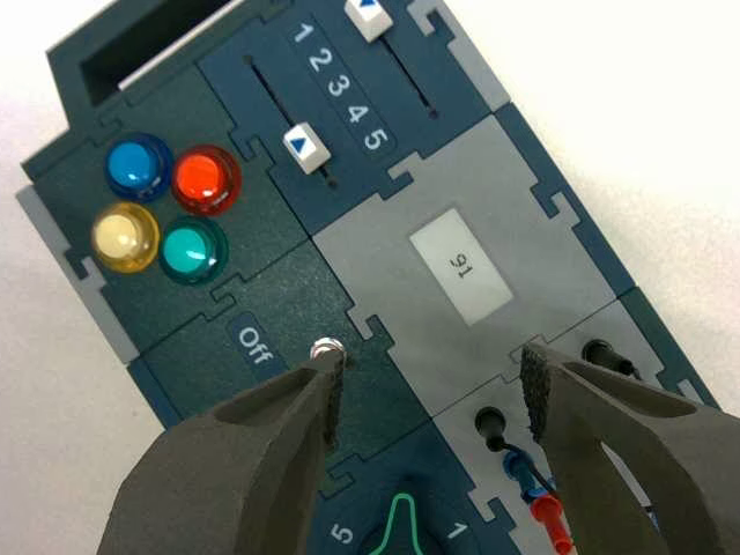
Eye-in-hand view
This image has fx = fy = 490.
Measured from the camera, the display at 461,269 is 22 centimetres away.
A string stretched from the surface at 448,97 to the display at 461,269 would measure 8 centimetres.
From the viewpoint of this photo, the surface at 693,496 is 7 centimetres away.
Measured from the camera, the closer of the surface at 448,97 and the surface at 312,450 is the surface at 312,450.
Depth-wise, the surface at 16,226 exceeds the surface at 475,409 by 12 centimetres.
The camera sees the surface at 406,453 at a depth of 22 centimetres.
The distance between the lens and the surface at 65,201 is 24 centimetres.
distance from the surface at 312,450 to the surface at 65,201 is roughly 20 centimetres
